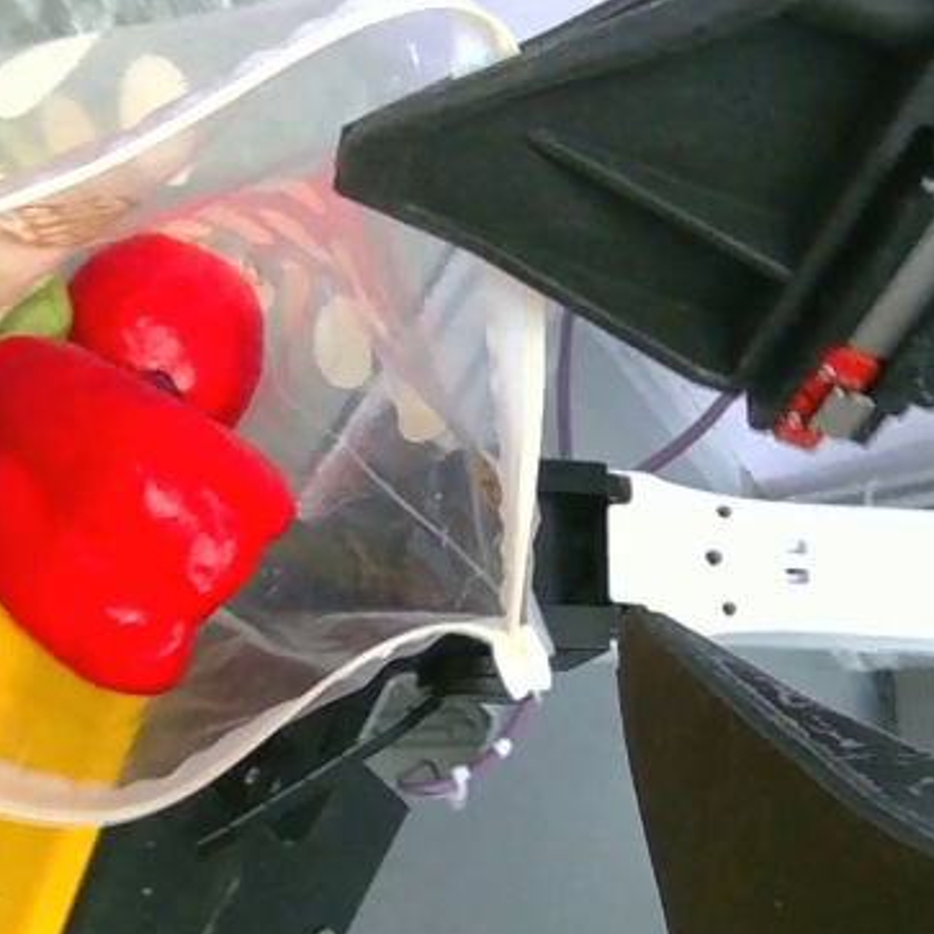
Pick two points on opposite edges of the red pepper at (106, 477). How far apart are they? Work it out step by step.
Actual size ≈ 6.2 cm
Opposite edges: (10, 614), (167, 391)
Apparent size = √((167 - 10)² + (614 - 391)²) = 273 px
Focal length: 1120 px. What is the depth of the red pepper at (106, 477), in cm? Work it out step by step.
Distance from the camera = focal length · actual size / apparent size = 1120 · 6.2 / 273 = 25.4 cm
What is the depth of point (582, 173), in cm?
18.3
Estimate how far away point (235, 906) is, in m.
0.435
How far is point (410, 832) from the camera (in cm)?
49.9
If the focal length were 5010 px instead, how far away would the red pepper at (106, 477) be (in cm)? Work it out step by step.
Distance from the camera = focal length · actual size / apparent size = 5010 · 6.2 / 273 = 113.8 cm
